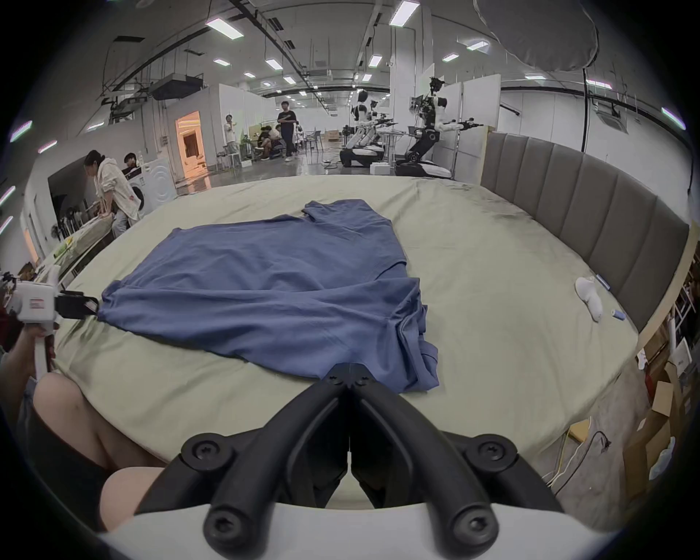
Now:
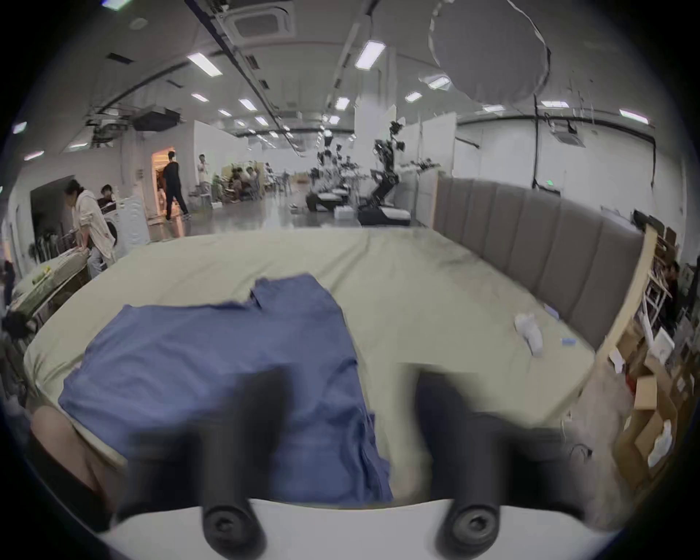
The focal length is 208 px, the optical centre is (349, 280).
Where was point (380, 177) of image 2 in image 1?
[420, 133]
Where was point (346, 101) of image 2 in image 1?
[379, 59]
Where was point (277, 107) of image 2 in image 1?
[305, 67]
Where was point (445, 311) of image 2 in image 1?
[512, 262]
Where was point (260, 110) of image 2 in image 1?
[288, 70]
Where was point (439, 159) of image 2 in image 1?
[482, 120]
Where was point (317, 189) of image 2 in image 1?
[350, 145]
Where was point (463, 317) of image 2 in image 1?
[529, 270]
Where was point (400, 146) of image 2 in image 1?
[442, 102]
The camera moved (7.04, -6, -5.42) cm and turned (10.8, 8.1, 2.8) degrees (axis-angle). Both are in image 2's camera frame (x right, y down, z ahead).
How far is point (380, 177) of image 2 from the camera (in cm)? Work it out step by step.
Same point in image 1: (420, 133)
Lens distortion: too large to triangulate
Estimated depth ≈ 252.3 cm
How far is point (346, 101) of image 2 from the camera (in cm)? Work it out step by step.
Same point in image 1: (379, 59)
Lens distortion: too large to triangulate
Estimated depth ≈ 541.3 cm
